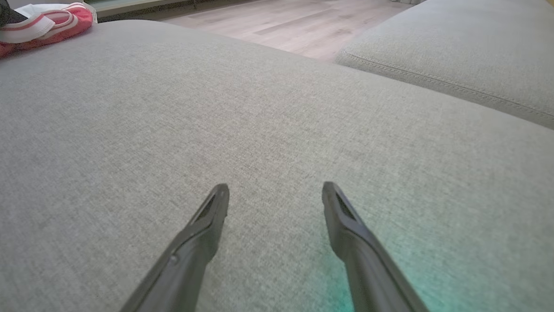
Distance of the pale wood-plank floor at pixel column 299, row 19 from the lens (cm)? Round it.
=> around 203 cm
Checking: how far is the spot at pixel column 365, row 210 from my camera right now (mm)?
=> around 112 mm
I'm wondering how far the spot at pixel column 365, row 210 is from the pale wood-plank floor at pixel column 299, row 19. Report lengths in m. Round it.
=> around 2.25 m
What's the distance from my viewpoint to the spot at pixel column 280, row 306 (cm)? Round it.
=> around 8 cm
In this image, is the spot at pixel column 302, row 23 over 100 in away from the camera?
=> nope
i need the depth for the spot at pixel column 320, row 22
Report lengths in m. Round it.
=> around 1.99 m
